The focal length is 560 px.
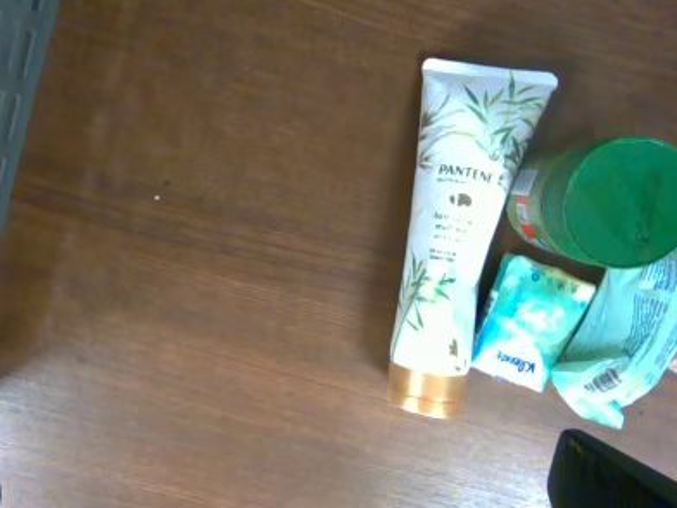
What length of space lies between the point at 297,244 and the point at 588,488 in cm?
29.3

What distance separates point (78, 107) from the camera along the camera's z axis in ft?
1.145

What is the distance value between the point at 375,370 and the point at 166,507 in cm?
18.1

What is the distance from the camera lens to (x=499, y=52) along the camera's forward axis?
0.362 meters

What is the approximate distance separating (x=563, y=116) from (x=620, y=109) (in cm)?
3.5

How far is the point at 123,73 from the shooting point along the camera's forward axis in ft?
1.143

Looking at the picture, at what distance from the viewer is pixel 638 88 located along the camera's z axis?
37.1cm

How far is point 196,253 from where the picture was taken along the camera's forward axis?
0.366 metres

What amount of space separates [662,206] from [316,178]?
18.9cm

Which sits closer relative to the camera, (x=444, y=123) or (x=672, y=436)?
(x=444, y=123)

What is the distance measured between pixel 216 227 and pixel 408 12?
180mm

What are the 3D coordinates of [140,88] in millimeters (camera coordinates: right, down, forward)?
(-127, -106, 350)

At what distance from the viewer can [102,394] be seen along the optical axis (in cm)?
37.4

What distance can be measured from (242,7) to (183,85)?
0.060m

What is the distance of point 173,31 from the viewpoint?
34.7 cm

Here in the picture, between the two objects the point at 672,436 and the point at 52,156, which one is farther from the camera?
the point at 672,436

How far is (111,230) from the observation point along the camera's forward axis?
36.0 centimetres

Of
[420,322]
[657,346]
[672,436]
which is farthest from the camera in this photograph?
[672,436]

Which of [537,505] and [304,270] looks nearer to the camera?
[304,270]

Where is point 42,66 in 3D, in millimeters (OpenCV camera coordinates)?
(-189, -120, 341)

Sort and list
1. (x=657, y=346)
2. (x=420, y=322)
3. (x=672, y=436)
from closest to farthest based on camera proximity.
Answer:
1. (x=420, y=322)
2. (x=657, y=346)
3. (x=672, y=436)

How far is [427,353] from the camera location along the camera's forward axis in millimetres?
335

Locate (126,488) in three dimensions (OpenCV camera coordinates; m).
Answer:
(-0.152, 0.169, 0.384)
